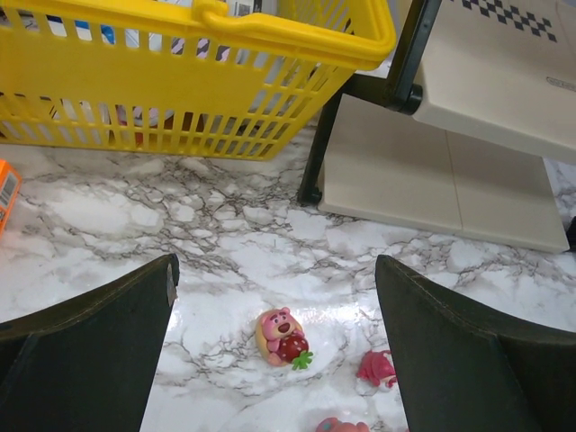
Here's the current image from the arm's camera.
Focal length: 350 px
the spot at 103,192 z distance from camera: 401 millimeters
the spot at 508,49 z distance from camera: 365 millimeters
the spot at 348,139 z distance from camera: 516 millimeters
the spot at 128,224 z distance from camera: 398 millimeters
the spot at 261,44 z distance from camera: 255 millimeters
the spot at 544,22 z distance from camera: 417 millimeters
